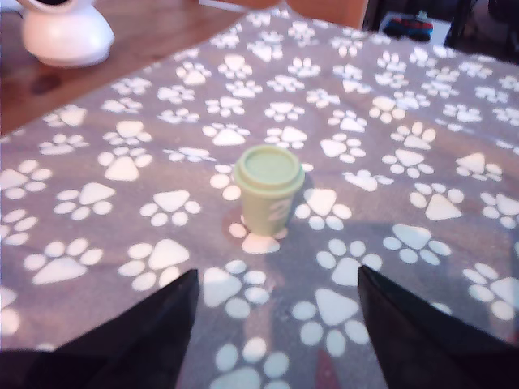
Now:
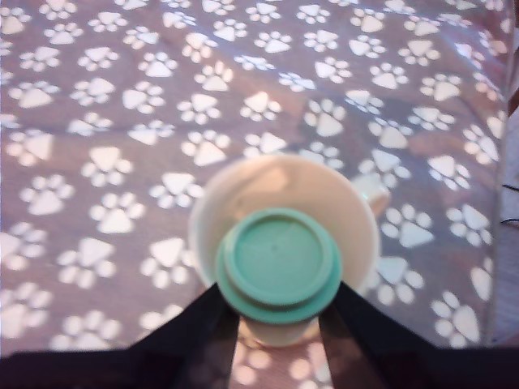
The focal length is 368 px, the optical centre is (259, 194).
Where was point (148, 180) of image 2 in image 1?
[376, 229]
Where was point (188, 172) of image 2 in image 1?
[421, 225]
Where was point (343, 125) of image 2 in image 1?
out of view
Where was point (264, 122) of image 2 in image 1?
[492, 183]
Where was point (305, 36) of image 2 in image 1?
[493, 111]
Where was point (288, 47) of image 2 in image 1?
[480, 118]
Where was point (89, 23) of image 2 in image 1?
[267, 82]
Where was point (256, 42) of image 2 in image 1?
[445, 111]
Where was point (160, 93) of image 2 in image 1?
[359, 145]
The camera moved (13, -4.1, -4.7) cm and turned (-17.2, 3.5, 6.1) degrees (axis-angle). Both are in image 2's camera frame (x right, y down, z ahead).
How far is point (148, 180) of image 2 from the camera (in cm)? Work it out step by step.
In image 1: (376, 229)
Lens distortion: small
Corrected for the turn = (376, 229) rotated by (17.2, -3.5, -6.1) degrees = (351, 106)
Parallax in x = 351 - 148 = 203 px
Pixels from centre = 351 - 259 = 92 px
Depth = (focal length * move right - pixels from centre * move ahead) / parallax = (368 * 13 - 92 * (-4.7)) / 203 = (4784 - (-432.4)) / 203 = 5216.4 / 203 = 25.7 cm
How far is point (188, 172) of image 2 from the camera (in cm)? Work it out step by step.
In image 1: (421, 225)
Lens distortion: small
Corrected for the turn = (421, 225) rotated by (17.2, -3.5, -6.1) degrees = (395, 97)
Parallax in x = 395 - 188 = 207 px
Pixels from centre = 395 - 259 = 136 px
Depth = (focal length * move right - pixels from centre * move ahead) / parallax = (368 * 13 - 136 * (-4.7)) / 207 = (4784 - (-639.2)) / 207 = 5423.2 / 207 = 26.2 cm
